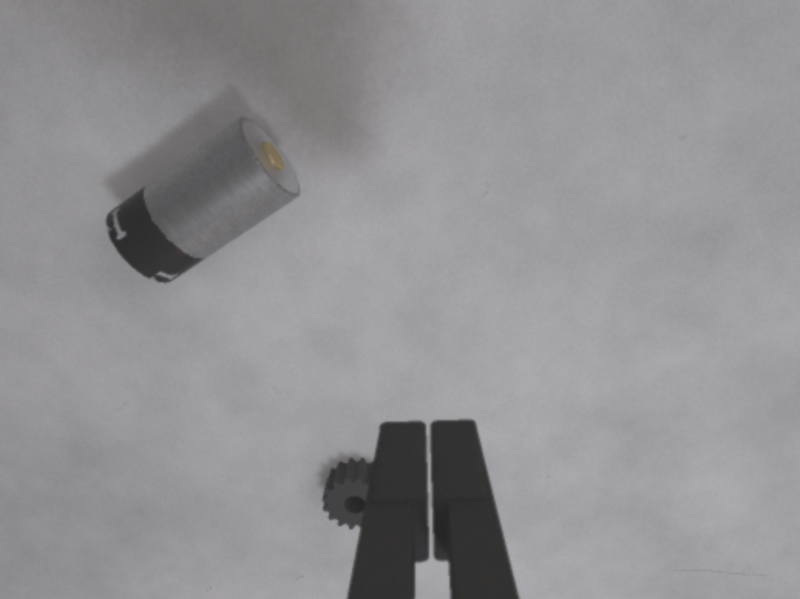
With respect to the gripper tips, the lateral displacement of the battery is 2.4 inches left.
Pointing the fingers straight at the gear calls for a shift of 1.3 inches left and 3.3 inches down.
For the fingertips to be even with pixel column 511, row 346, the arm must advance 4.0 inches.
